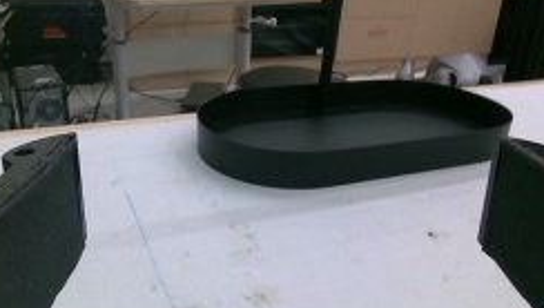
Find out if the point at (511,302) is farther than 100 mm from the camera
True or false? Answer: True.
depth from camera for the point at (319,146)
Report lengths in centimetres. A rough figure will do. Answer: Its depth is about 44 cm.
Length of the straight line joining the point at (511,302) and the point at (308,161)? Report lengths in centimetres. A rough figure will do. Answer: About 15 cm apart.
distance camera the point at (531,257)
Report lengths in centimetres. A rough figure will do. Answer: I'd estimate 9 cm.
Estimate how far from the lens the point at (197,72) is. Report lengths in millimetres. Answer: Approximately 2775 mm.
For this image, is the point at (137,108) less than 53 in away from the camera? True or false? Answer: False.
